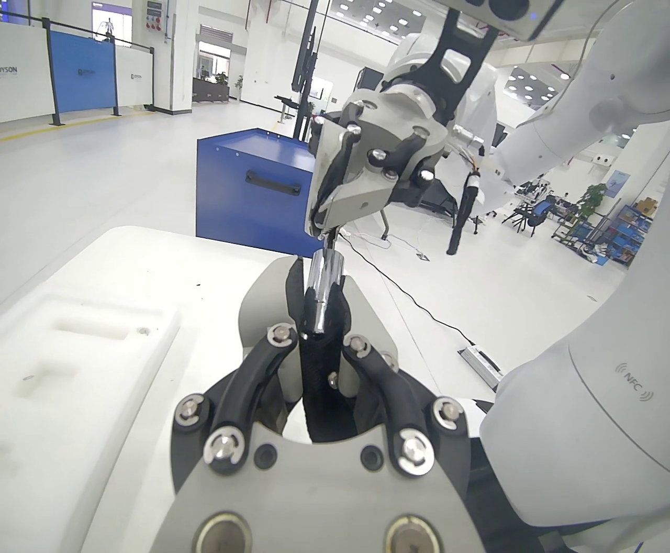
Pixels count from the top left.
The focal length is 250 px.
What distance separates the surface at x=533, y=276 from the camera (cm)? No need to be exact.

Close to 320 centimeters.

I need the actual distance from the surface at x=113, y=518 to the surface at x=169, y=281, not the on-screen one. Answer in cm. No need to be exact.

Roughly 37 centimeters in a straight line.

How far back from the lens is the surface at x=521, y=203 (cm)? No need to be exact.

About 564 centimeters.

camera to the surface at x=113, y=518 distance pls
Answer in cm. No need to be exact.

Its depth is about 21 centimeters.

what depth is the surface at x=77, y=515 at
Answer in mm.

Depth: 180 millimeters.

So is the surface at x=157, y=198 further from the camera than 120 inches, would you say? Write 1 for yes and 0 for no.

0

